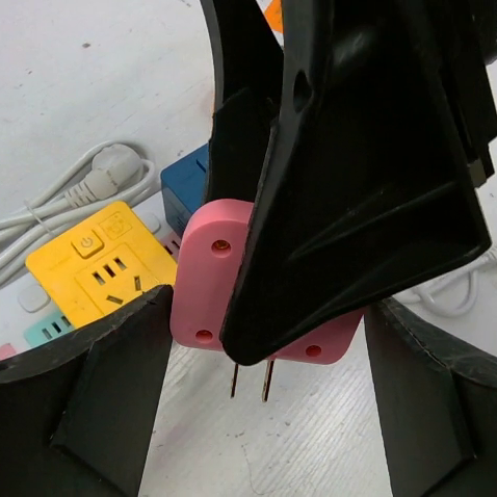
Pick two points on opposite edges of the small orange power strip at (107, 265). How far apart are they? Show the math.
Physical size: about 5.7 cm
Endpoints: (53, 299), (153, 237)
Apparent size = sqrt((153 - 53)^2 + (299 - 237)^2) = 118 px
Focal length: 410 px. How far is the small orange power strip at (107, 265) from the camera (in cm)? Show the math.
Depth = focal length * physical size / apparent size = 410 * 5.7 / 118 = 19.8 cm
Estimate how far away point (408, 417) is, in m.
0.097
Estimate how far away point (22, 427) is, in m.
0.063
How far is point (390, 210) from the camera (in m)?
0.104
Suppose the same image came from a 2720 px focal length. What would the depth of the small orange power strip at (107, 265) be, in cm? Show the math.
Depth = focal length * physical size / apparent size = 2720 * 5.7 / 118 = 131.4 cm
